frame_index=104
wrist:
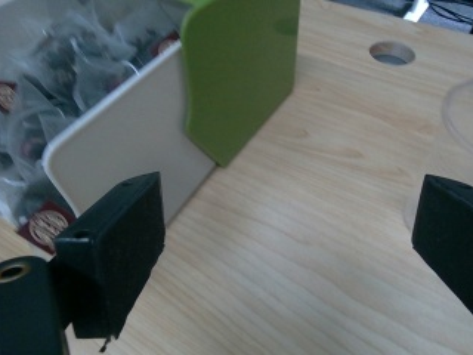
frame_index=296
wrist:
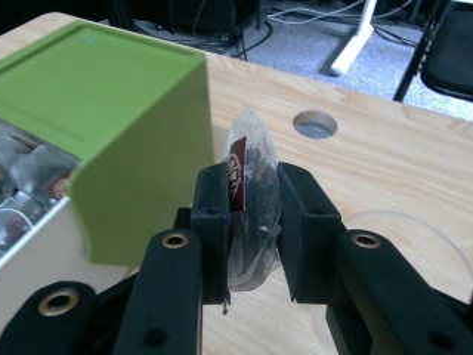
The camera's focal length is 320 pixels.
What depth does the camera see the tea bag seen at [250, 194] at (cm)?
~9.5 cm.
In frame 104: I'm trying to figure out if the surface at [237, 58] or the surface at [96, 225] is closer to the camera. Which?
The surface at [96, 225].
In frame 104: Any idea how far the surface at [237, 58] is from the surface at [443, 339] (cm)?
~20.8 cm.
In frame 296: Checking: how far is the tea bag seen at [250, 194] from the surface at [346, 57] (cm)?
~163.5 cm.
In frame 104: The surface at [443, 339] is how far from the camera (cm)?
~17.4 cm.
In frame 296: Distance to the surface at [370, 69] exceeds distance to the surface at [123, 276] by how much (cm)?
~126.6 cm.
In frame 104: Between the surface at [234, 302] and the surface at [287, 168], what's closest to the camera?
The surface at [234, 302].
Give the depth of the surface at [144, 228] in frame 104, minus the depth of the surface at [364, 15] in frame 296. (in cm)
-152.5 cm.
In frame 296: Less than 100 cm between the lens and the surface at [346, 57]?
No.
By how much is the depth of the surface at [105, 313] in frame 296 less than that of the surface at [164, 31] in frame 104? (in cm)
13.1 cm.
